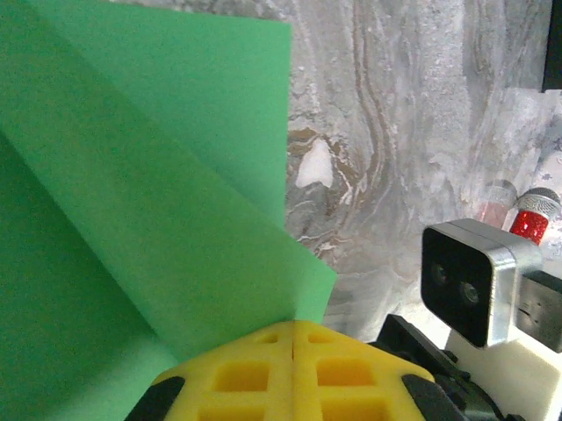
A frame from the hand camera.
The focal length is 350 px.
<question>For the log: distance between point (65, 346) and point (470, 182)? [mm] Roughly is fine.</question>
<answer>294 millimeters</answer>
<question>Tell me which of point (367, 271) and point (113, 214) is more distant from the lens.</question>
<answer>point (367, 271)</answer>
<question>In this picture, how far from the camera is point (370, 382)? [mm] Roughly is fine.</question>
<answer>66 millimeters</answer>
